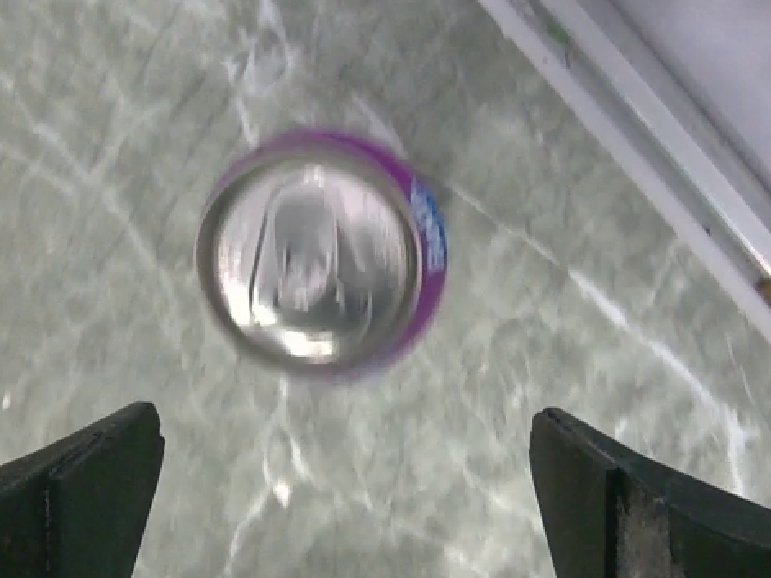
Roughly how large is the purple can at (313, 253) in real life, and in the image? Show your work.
Physical span ≈ 6.1 cm
Endpoints: (195, 253), (446, 253)
Apparent span = 446 - 195 = 251 px
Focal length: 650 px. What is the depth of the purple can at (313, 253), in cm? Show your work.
Distance from the camera = focal length × physical span / apparent span = 650 × 6.1 / 251 = 15.8 cm
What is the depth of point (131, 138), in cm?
26.3
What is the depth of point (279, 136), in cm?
25.6
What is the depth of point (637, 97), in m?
0.26
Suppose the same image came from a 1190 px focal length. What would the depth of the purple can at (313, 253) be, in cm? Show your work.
Distance from the camera = focal length × physical span / apparent span = 1190 × 6.1 / 251 = 28.9 cm
